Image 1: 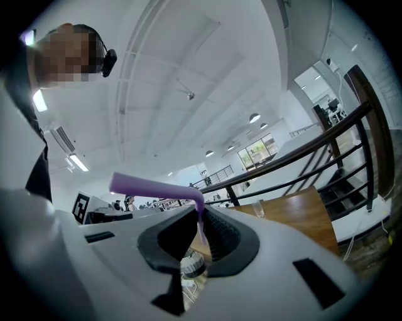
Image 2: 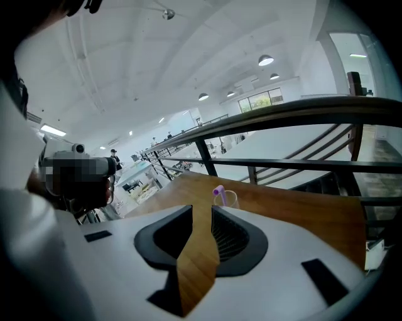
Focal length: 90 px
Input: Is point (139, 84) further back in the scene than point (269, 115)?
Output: yes
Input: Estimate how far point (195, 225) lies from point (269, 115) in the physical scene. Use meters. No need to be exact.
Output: 0.5 m
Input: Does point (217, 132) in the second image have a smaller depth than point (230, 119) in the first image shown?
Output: yes
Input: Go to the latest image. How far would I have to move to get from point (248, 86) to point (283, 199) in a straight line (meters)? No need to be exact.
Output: 7.1 m
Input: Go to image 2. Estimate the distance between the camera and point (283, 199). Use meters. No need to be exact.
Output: 0.3 m
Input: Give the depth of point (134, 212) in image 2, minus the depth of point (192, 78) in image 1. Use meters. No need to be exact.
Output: -1.8 m
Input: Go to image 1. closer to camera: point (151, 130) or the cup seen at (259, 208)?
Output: the cup seen at (259, 208)
